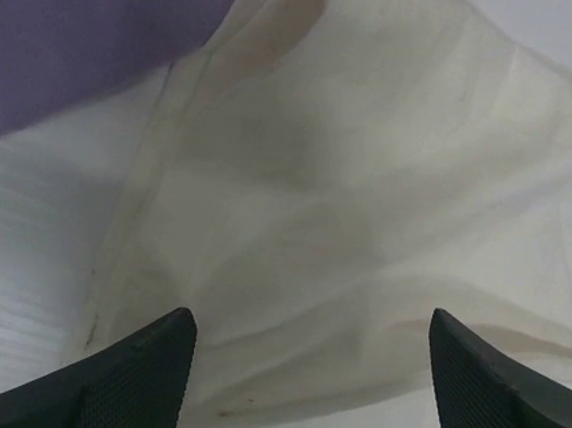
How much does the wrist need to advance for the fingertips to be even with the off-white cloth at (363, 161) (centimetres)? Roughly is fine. Approximately 6 centimetres
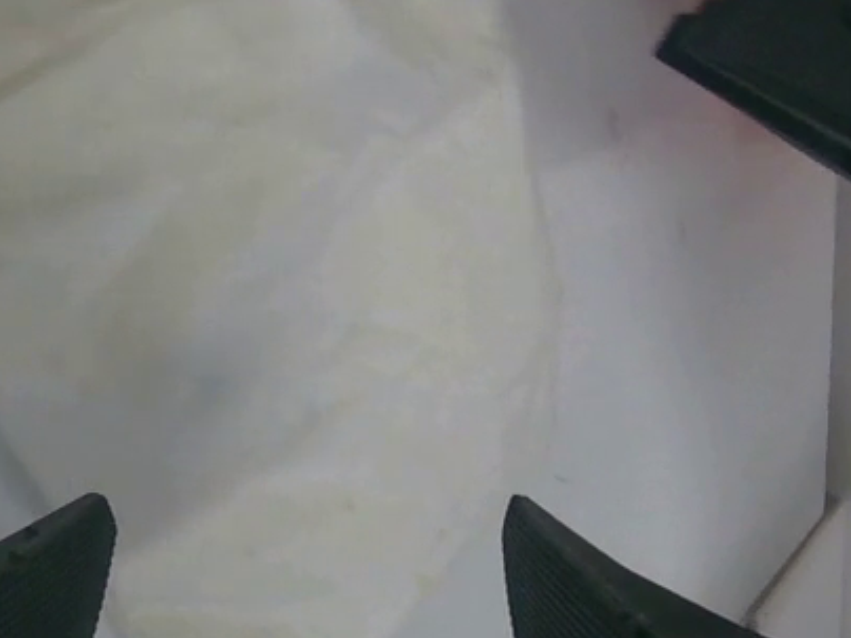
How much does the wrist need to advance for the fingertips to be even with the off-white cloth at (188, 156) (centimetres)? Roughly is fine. Approximately 14 centimetres
